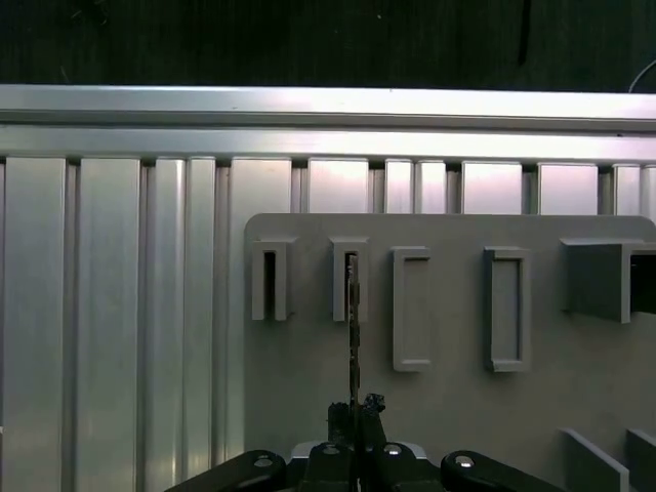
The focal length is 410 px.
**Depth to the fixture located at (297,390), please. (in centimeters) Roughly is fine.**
20 centimeters.

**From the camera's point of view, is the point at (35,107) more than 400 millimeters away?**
No.

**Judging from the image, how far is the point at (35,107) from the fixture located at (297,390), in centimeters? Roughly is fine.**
20 centimeters.

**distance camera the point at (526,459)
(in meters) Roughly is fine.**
0.20 meters.

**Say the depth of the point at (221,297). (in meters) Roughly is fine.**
0.21 meters.

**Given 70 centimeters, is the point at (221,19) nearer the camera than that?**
No.

